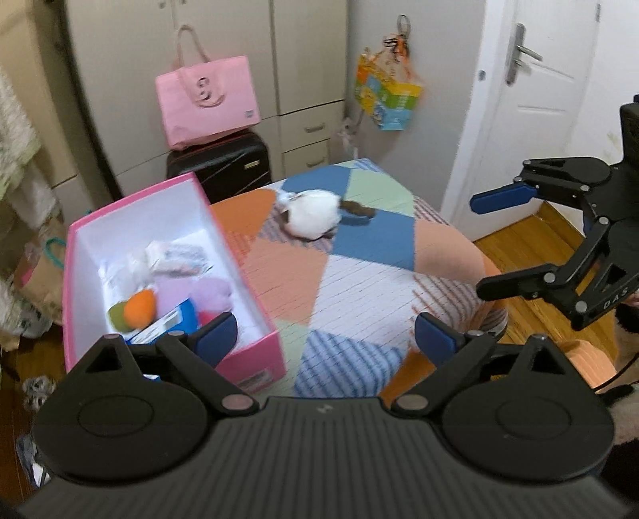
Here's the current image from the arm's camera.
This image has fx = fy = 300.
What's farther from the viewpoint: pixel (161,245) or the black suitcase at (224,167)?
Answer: The black suitcase at (224,167) is more distant.
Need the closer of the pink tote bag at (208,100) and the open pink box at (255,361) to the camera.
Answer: It looks like the open pink box is nearer.
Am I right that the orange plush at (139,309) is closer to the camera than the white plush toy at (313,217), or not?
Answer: Yes.
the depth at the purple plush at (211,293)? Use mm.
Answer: Estimated at 335 mm.
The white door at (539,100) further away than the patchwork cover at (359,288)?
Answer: Yes.
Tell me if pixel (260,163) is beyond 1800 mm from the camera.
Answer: No.
